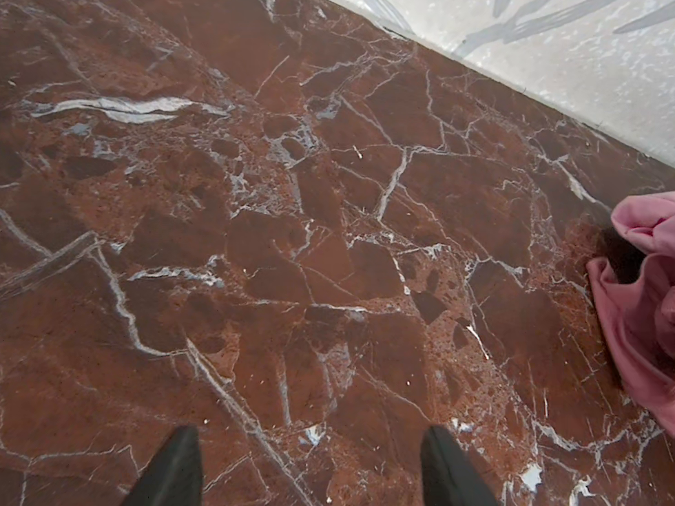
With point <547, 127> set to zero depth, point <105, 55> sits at -23 cm.
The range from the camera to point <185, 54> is 33 cm.
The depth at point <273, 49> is 37 cm.
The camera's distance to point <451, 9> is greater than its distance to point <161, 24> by 15 cm.
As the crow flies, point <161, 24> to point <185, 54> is 3 cm.
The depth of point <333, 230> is 34 cm.
